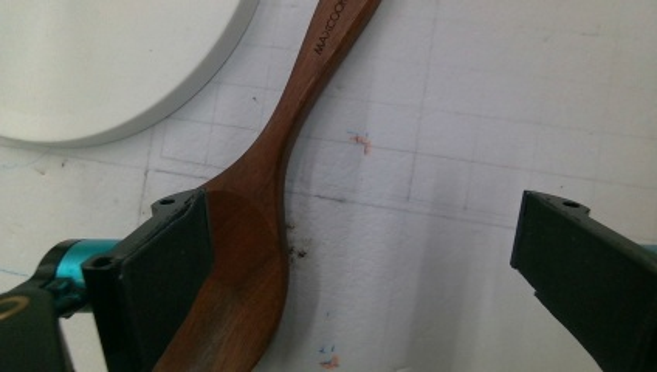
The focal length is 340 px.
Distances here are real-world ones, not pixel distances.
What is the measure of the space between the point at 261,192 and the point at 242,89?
0.052 meters

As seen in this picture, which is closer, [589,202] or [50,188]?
[589,202]

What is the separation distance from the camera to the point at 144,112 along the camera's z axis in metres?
0.152

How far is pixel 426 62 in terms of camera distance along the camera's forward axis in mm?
145

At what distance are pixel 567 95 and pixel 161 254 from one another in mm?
157

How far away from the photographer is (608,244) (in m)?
0.067

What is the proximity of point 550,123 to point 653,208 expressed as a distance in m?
0.050

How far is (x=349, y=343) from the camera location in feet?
0.478

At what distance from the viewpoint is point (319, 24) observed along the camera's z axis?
0.139 metres

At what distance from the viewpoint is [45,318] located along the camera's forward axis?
0.054m

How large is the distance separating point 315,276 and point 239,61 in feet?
0.345

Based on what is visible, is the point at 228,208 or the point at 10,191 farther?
the point at 10,191

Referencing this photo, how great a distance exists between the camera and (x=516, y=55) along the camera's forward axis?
0.458 ft

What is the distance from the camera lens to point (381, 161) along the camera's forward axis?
14.6 cm

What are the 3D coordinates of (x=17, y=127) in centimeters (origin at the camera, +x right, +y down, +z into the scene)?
(-15.0, -2.8, 16.1)

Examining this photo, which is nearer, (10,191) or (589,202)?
(589,202)

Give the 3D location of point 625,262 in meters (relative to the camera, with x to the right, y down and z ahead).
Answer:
(0.057, 0.015, 0.064)
